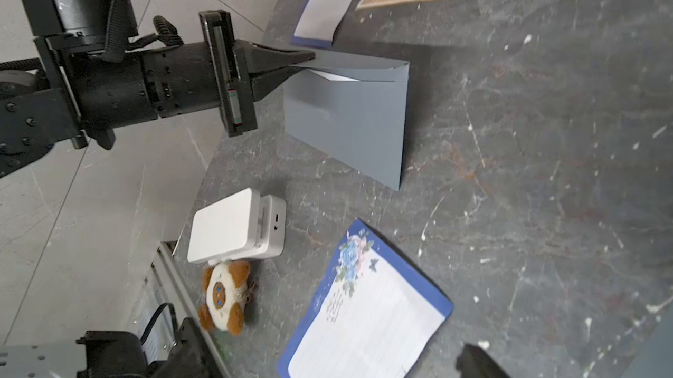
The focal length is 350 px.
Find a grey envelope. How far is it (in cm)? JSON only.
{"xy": [345, 116], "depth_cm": 36.4}
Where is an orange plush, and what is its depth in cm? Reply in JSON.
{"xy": [225, 279], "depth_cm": 42.0}
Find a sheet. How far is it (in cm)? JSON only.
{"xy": [377, 312], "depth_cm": 30.2}
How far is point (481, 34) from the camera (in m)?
0.315
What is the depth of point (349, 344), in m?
0.313
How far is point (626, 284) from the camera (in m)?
0.198
